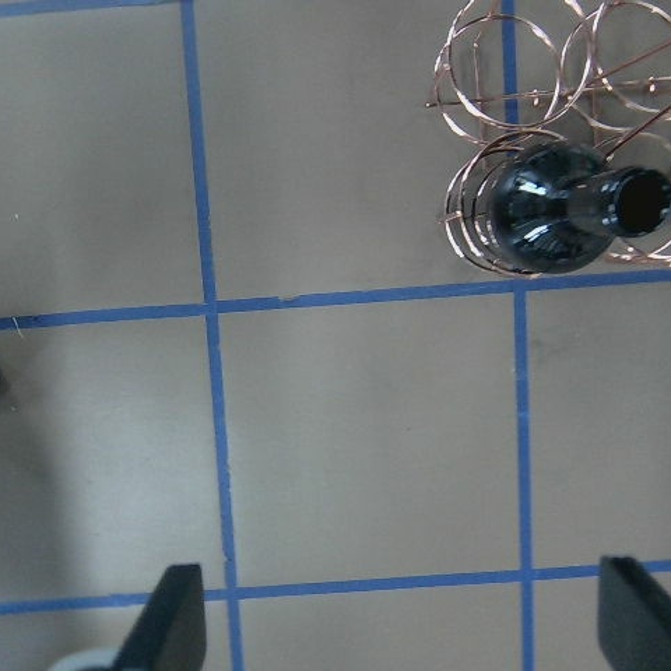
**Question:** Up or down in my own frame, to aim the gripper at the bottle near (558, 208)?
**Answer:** Up.

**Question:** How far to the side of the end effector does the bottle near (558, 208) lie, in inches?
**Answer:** Right 3.5 inches.

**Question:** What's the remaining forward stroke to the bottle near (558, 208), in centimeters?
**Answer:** About 16.5 centimeters.

